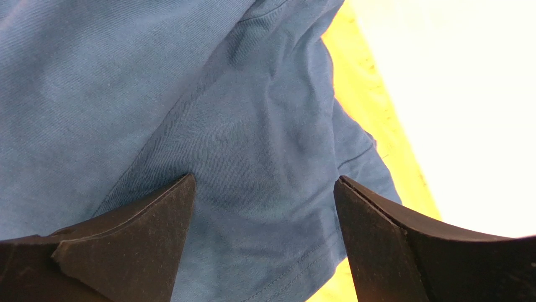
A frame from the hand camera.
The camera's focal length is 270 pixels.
How far to go forward till I'm level with the blue cloth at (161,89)?
0.021 m

To get my fingers lined up with the blue cloth, which way and how far do I move sideways?
0.049 m left

